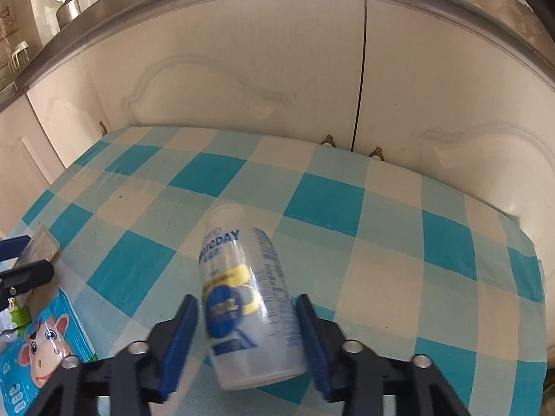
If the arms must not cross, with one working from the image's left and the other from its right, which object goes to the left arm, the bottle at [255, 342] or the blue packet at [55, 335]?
the blue packet
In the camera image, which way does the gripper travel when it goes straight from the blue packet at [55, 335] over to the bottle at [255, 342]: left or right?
right
